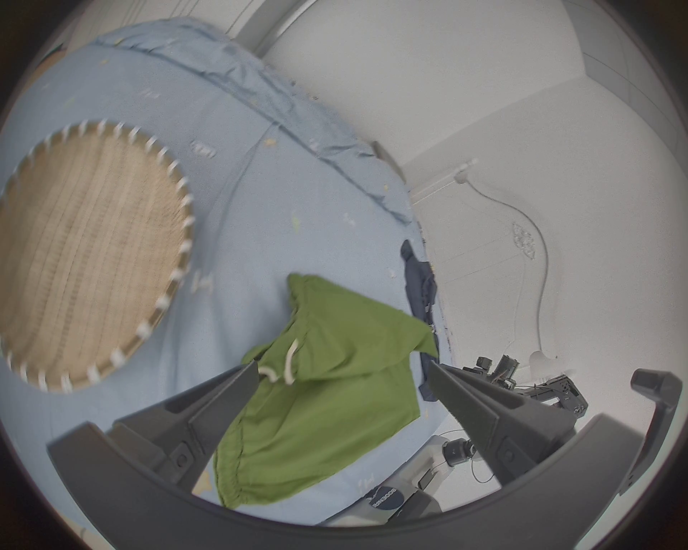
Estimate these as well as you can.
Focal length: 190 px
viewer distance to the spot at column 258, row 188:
0.319 metres
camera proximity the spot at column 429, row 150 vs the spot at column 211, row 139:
The spot at column 211, row 139
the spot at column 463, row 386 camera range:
0.062 metres
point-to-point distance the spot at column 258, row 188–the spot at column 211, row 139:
0.147 metres
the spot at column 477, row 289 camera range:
0.857 metres
